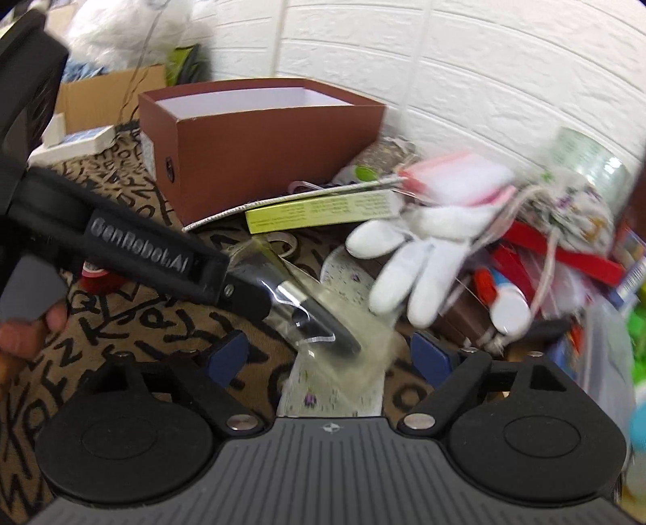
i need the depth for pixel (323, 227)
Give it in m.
0.303 m
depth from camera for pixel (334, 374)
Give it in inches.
7.0 in
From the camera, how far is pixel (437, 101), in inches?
13.7 in
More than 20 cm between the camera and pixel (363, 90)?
yep
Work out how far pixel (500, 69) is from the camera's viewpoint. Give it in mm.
268 mm
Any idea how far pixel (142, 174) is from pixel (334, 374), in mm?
364 mm
